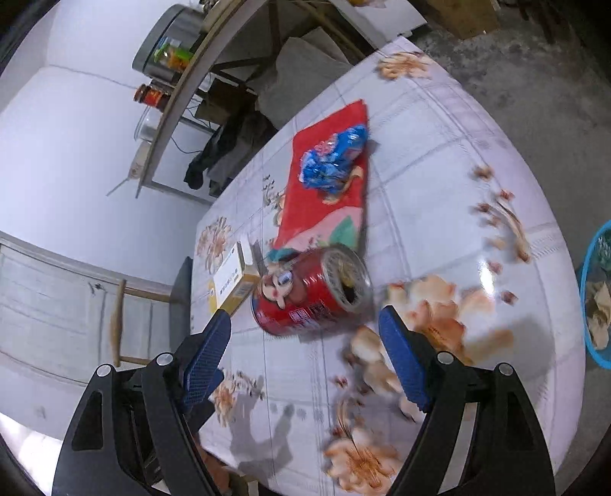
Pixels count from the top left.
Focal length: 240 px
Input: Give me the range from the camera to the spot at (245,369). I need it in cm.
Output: 30.2
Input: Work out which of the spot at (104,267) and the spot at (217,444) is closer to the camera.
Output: spot at (217,444)
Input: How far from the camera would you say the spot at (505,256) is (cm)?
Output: 11.4
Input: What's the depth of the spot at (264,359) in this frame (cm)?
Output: 27.5
